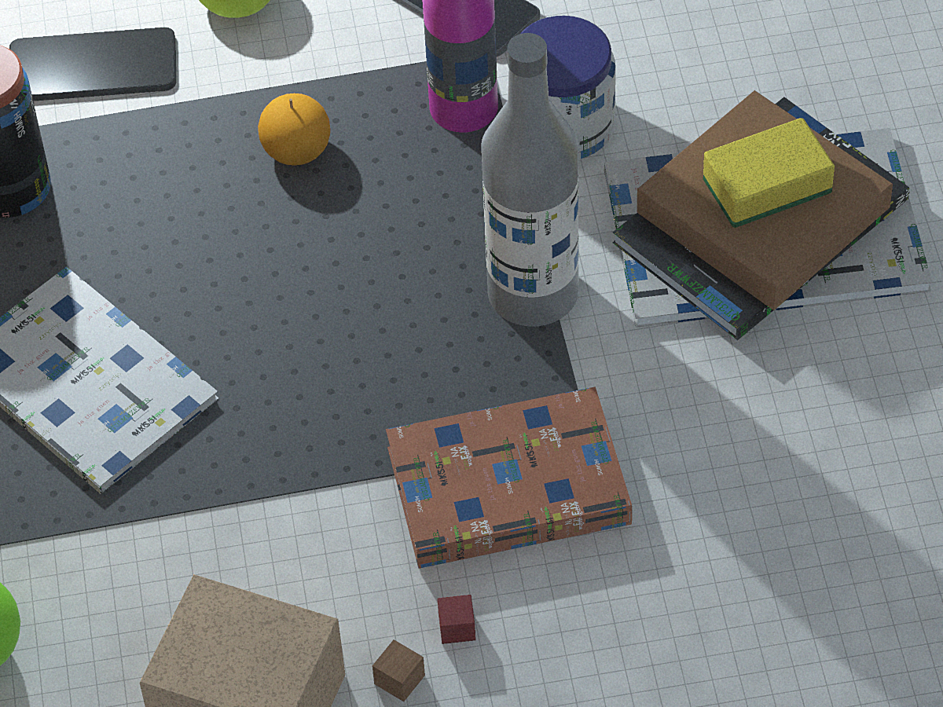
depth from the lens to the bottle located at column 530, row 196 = 8 feet
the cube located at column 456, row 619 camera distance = 8 feet
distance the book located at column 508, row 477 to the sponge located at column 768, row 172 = 1 foot
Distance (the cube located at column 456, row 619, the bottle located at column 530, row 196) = 1 foot
